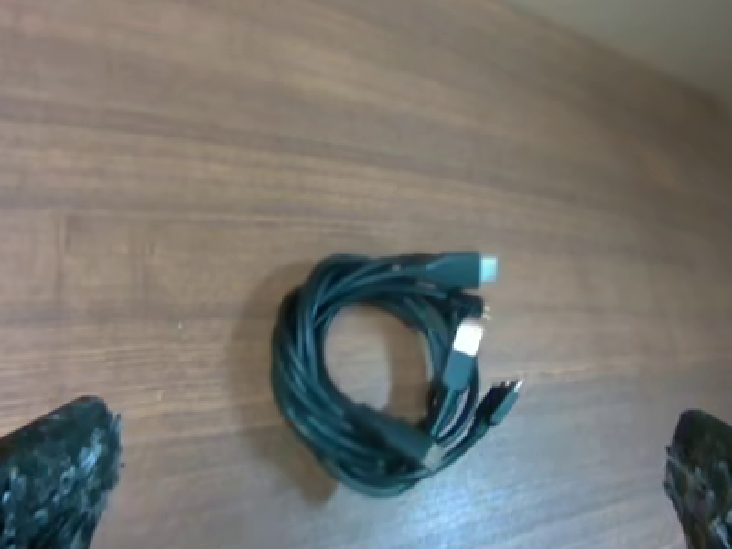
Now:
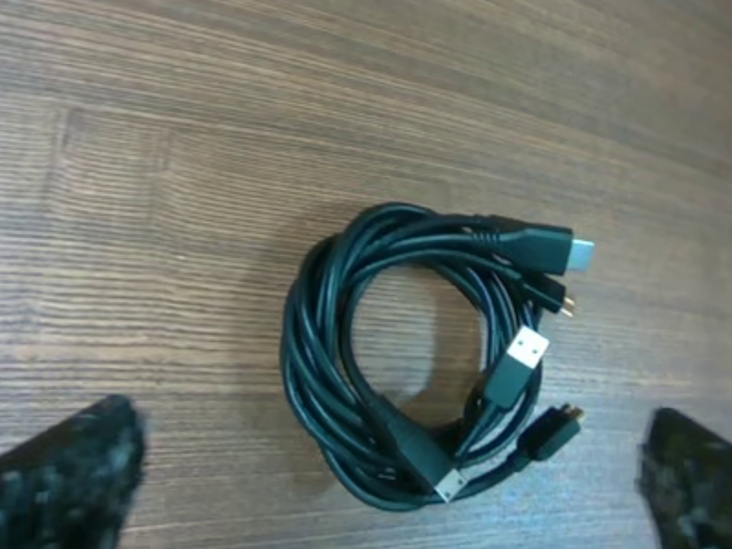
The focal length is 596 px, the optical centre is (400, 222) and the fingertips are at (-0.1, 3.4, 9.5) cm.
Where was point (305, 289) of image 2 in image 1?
[286, 331]
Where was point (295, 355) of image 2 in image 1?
[288, 385]
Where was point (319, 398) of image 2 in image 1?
[314, 415]
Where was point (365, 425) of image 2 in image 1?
[355, 430]
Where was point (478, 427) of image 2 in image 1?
[443, 411]
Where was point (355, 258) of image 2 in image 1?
[320, 301]
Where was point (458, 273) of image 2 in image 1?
[397, 304]
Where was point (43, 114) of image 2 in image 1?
[45, 224]
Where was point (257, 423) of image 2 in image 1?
[264, 453]
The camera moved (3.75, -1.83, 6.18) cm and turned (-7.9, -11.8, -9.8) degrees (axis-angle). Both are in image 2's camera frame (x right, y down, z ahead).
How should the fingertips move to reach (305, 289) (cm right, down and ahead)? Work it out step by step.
In image 1: (286, 331)
Lens distortion: small
With the camera's turn undone = (286, 331) rotated by (7.9, 11.8, 9.8) degrees = (401, 237)
Shift in x = 401 − 305 = 96 px
Pixels from centre = 401 − 400 = 1 px
Depth = (focal length × move right − pixels from centre × move ahead) ÷ shift = (596 × 3.75 − 1 × 6.18) ÷ 96 = (2235 − 6.18) ÷ 96 = 2228.82 ÷ 96 = 23.2 cm
Right of the camera = (x − centre x) × depth ÷ focal length = (305 − 400) × 23.2 ÷ 596 = -3.7 cm
Down from the camera = (y − centre y) × depth ÷ focal length = (289 − 222) × 23.2 ÷ 596 = 2.6 cm
From the fingertips = (right, down, depth) − fingertips = (-3.7, 2.6, 23.2) − (-0.1, 3.4, 9.5) = (-3.6, -0.8, 13.7) cm
Between the fingers? no
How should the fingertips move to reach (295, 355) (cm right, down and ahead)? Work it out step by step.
In image 1: (288, 385)
Lens distortion: small
With the camera's turn undone = (288, 385) rotated by (7.9, 11.8, 9.8) degrees = (395, 287)
Shift in x = 395 − 295 = 100 px
Pixels from centre = 395 − 400 = -5 px
Depth = (focal length × move right − pixels from centre × move ahead) ÷ shift = (596 × 3.75 − (-5) × 6.18) ÷ 100 = (2235 − (-30.9)) ÷ 100 = 2265.9 ÷ 100 = 22.7 cm
Right of the camera = (x − centre x) × depth ÷ focal length = (295 − 400) × 22.7 ÷ 596 = -4.0 cm
Down from the camera = (y − centre y) × depth ÷ focal length = (355 − 222) × 22.7 ÷ 596 = 5.1 cm
From the fingertips = (right, down, depth) − fingertips = (-4.0, 5.1, 22.7) − (-0.1, 3.4, 9.5) = (-3.9, 1.7, 13.2) cm
Between the fingers? no
